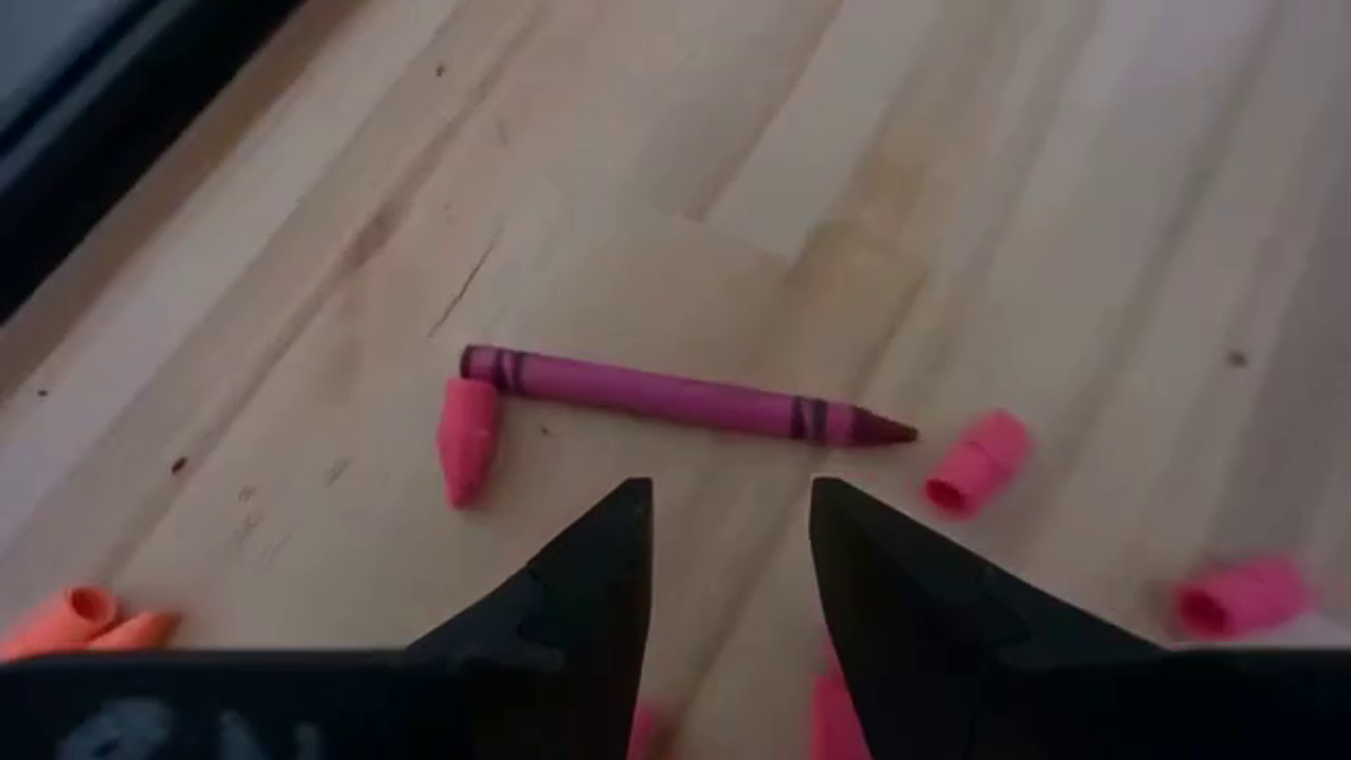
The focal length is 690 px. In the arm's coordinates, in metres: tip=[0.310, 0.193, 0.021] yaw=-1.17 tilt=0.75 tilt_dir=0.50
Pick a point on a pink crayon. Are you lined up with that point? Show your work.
Pink crayon: pixel (680, 397)
Going straight down, the gripper lands at: (744, 532)
Gap right in the picture ≈ -0.012 m
Gap up in the picture ≈ 0.026 m
Picture right, in the arm's axes = (cos(yaw), sin(yaw)) = (cos(-1.17), sin(-1.17)) = (0.390, -0.921)
Picture up, in the arm's axes = (-sin(yaw), cos(yaw)) = (0.921, 0.390)
Move = gap right * picture right + gap up * picture up = -0.012 * (0.390, -0.921) + 0.026 * (0.921, 0.390) = (0.019, 0.021) m
Target = tip + move = (0.310, 0.193) + (0.019, 0.021) = (0.329, 0.214) m
Distance to move = sqrt(0.019^2 + 0.021^2) = 0.028 m
Lined up (within 0.02 m)? 0.028 >= 0.02, so no
